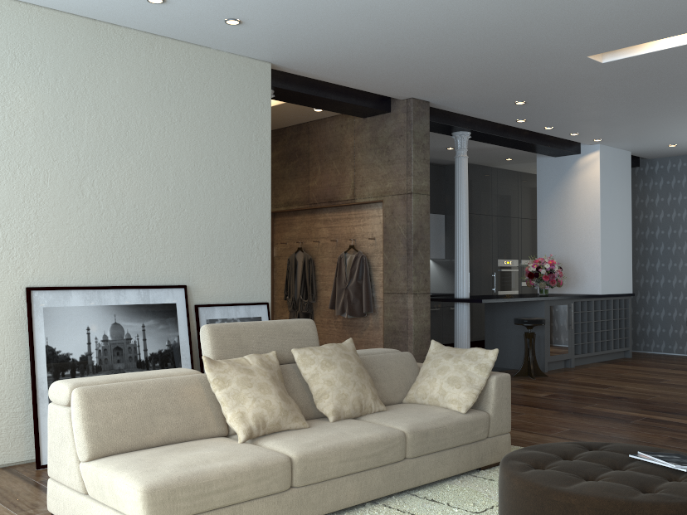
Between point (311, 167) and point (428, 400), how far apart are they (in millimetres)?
4457

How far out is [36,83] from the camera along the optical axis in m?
4.84

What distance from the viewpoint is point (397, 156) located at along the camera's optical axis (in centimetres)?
753

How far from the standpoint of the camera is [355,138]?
7.99 metres

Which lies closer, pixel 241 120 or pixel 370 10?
pixel 370 10

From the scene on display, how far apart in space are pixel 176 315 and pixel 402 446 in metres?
2.25

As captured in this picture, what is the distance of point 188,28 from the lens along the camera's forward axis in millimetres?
5321

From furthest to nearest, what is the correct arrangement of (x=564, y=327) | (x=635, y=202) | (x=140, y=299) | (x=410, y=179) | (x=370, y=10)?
(x=635, y=202) → (x=564, y=327) → (x=410, y=179) → (x=140, y=299) → (x=370, y=10)

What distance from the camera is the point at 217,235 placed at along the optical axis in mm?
5789

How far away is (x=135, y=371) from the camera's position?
5157mm

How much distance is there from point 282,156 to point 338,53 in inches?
122

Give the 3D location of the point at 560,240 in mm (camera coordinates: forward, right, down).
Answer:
(10474, 3087, -248)

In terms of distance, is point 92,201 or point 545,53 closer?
point 92,201

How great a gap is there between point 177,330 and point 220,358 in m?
1.56

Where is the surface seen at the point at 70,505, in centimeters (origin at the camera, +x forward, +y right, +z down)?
(342, -127, 115)

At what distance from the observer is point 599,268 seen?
1003cm

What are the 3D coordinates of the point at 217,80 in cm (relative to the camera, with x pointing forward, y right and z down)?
(581, -99, -140)

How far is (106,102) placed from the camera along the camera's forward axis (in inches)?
204

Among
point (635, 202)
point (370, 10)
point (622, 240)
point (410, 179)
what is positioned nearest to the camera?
point (370, 10)

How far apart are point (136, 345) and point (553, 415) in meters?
3.53

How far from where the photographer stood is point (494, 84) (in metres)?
6.89

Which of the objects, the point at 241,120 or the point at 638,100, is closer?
the point at 241,120

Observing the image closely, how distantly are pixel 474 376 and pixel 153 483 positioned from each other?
7.38 feet
